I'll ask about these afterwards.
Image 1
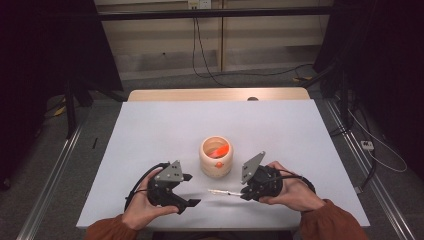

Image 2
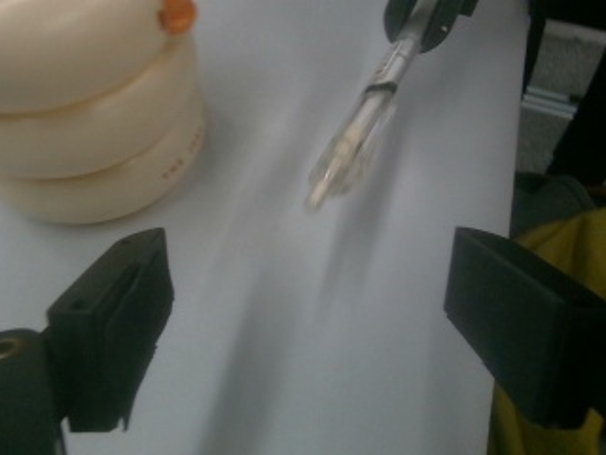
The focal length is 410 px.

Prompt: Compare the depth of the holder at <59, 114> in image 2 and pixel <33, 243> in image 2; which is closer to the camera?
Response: holder at <59, 114> in image 2

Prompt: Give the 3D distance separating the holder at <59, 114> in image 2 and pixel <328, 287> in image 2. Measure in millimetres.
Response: 117

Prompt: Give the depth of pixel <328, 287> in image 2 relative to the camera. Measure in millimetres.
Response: 173

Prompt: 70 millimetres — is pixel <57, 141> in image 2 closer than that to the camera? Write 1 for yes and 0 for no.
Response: 0

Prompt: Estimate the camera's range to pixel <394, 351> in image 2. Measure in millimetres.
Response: 163

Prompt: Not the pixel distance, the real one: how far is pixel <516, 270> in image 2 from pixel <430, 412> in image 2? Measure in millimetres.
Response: 93

